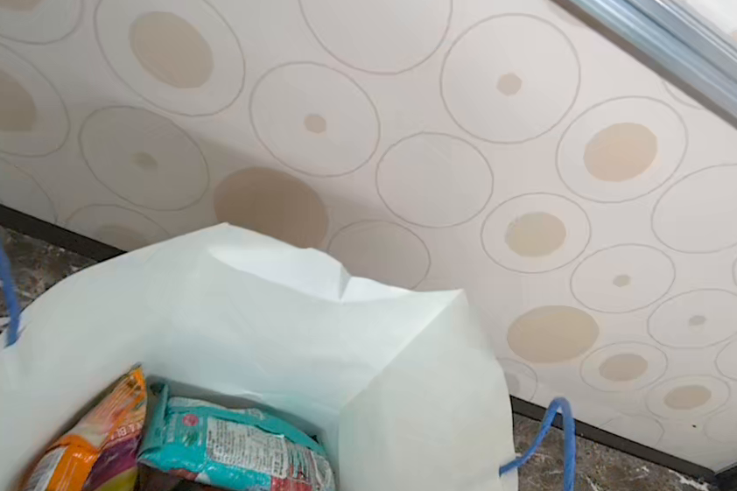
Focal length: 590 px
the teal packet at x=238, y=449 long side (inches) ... 5
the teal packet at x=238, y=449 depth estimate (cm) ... 41
